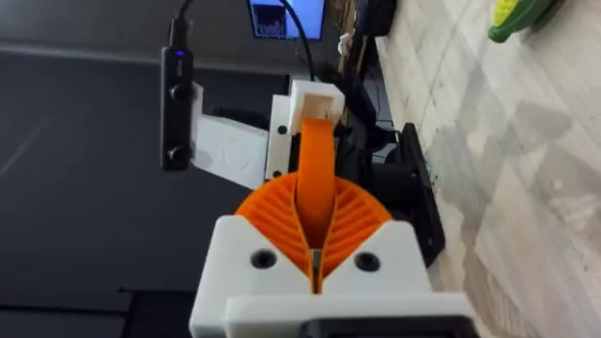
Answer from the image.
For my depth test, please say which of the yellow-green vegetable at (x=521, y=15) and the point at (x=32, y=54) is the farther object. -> point at (x=32, y=54)
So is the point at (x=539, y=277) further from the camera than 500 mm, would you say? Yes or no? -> No
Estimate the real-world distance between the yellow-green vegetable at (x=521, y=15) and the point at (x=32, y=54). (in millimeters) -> 3785
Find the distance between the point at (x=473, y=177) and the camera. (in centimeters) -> 33.0
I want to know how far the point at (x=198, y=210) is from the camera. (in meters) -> 2.246
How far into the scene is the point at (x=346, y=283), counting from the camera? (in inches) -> 4.0
